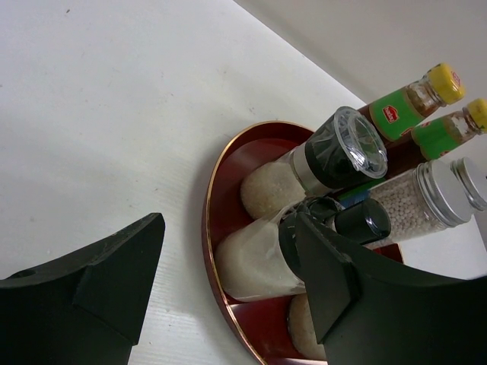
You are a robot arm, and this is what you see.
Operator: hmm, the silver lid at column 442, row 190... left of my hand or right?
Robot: Right.
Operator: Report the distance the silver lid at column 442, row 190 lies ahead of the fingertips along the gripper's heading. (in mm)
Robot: Approximately 64 mm.
